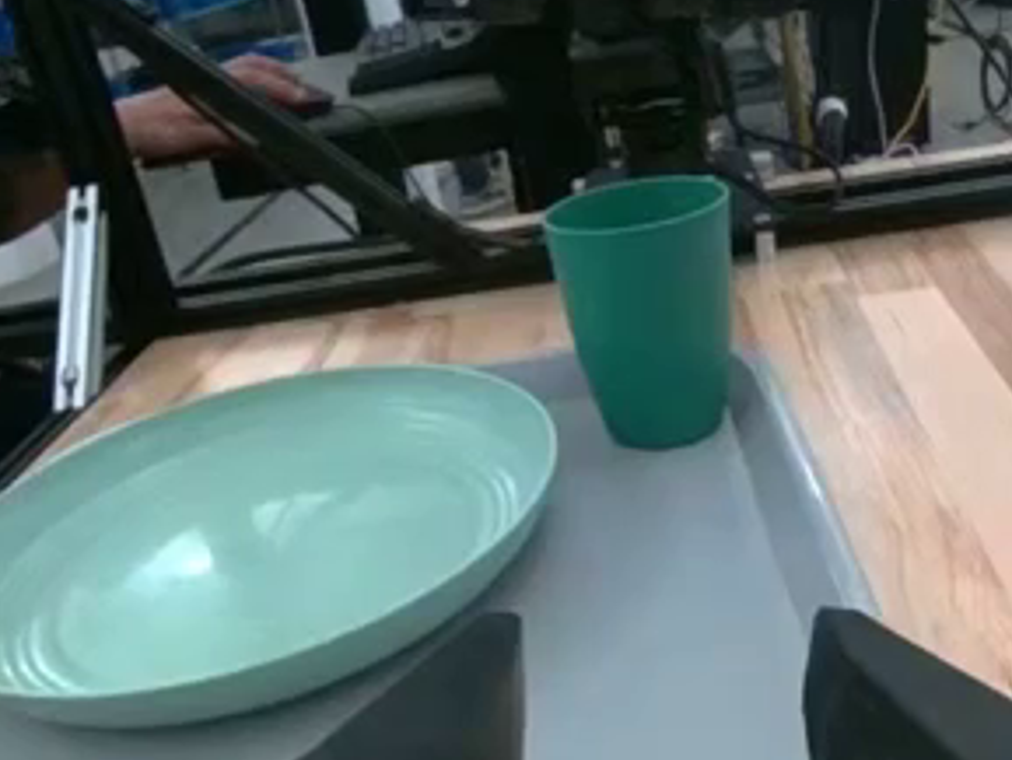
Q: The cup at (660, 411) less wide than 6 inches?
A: yes
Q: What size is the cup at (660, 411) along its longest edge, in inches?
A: 4.9 inches
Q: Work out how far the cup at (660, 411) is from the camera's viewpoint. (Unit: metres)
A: 0.499 metres
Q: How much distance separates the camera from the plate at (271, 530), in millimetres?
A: 488 millimetres
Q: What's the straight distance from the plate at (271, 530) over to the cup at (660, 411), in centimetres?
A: 17.6 centimetres
